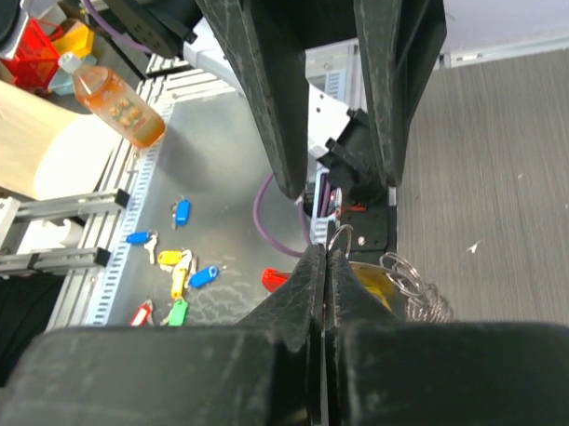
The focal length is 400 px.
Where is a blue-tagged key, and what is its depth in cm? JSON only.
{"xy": [206, 276], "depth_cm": 61.4}
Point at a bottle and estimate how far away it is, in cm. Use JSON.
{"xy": [107, 96], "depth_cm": 68.3}
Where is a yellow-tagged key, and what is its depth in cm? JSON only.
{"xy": [169, 258], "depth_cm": 65.2}
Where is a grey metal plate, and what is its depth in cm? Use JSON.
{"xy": [214, 167], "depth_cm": 72.1}
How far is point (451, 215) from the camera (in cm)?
54.8
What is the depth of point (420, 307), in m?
0.487
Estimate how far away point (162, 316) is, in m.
0.611
